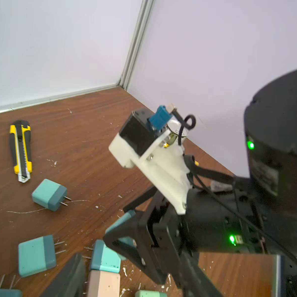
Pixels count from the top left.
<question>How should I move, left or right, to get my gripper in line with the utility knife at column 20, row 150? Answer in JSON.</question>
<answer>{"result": "left"}</answer>
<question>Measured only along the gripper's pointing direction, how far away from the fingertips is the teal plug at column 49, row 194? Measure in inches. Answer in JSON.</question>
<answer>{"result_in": 6.9}</answer>
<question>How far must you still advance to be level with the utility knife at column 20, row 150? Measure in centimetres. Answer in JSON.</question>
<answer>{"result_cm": 25.2}</answer>
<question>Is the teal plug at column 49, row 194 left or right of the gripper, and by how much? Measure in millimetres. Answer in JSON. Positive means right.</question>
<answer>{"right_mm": -140}</answer>
